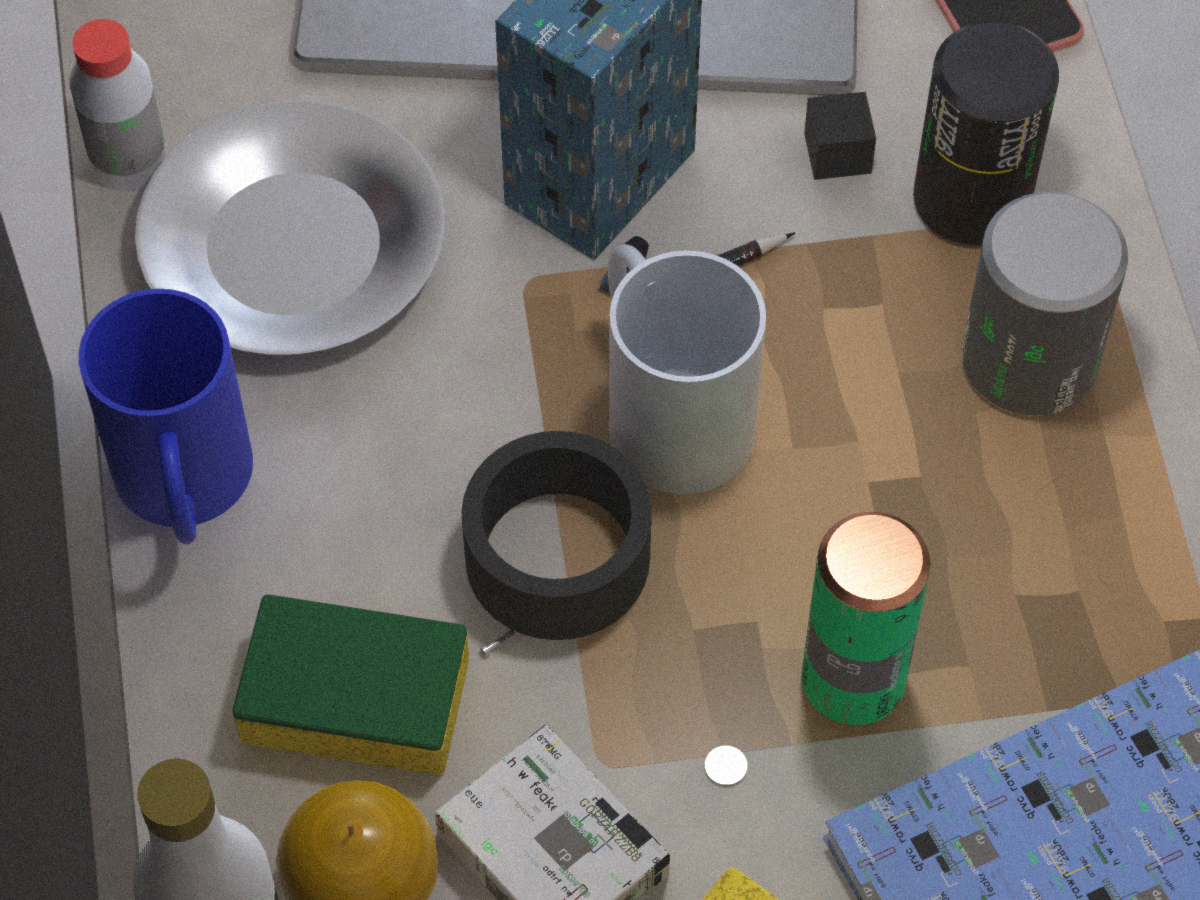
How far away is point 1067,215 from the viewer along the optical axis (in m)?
1.472

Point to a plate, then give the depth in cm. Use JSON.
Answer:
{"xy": [293, 224], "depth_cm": 159.9}

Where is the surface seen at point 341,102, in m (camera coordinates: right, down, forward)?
(-0.148, -0.199, 1.647)

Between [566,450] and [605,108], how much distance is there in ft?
0.584

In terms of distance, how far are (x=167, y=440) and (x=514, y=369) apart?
219 millimetres

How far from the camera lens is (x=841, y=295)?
5.181ft

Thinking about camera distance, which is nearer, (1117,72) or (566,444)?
(566,444)

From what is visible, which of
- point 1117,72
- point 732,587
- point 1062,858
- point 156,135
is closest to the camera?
point 1062,858

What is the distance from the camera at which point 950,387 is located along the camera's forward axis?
60.99 inches

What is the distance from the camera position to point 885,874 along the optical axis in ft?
4.550

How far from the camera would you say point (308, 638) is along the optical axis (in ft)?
4.702

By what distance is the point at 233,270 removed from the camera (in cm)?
158.3

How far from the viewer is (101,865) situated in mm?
2310

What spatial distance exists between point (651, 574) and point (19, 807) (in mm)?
608

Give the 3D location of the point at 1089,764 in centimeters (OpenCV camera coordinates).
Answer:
(24.1, 15.5, 141.6)

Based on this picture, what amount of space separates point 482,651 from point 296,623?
0.320ft

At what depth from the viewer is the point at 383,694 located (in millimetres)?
1418

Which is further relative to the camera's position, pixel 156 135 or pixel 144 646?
pixel 156 135
